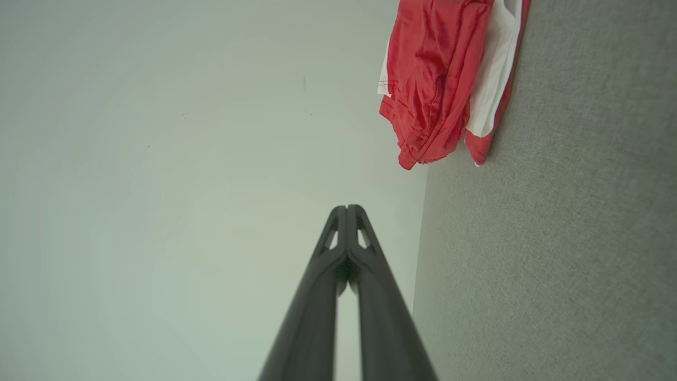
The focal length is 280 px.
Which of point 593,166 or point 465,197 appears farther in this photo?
point 465,197

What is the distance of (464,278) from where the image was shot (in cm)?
30.8

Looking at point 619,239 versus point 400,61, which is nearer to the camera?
point 619,239

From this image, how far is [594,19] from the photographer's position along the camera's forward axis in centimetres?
13.1

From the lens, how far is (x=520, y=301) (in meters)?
0.208

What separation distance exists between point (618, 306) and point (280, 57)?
0.522 metres

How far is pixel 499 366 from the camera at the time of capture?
232 millimetres

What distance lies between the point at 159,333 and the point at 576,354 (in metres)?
0.920

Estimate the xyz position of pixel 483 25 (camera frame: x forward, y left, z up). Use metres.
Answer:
(0.183, -0.099, 0.113)

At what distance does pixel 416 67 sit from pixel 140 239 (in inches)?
28.08

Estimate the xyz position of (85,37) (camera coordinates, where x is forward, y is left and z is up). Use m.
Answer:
(0.451, 0.437, 0.264)

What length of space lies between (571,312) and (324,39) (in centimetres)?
48.1

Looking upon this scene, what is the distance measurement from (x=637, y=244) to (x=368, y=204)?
1.707 feet

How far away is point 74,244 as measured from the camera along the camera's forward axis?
63.8cm

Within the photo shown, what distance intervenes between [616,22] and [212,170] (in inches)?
24.29

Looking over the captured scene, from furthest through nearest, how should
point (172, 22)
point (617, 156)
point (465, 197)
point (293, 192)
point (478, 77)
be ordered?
point (293, 192)
point (172, 22)
point (465, 197)
point (478, 77)
point (617, 156)

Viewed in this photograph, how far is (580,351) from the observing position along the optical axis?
15.2cm

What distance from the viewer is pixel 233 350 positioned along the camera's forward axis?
0.788 meters

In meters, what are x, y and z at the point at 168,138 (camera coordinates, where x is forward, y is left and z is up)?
(0.554, 0.345, 0.107)

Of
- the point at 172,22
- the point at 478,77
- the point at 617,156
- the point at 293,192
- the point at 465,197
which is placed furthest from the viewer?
the point at 293,192

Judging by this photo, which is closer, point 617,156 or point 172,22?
point 617,156

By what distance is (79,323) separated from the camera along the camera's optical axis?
0.715 metres

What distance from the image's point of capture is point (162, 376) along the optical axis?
81.0cm
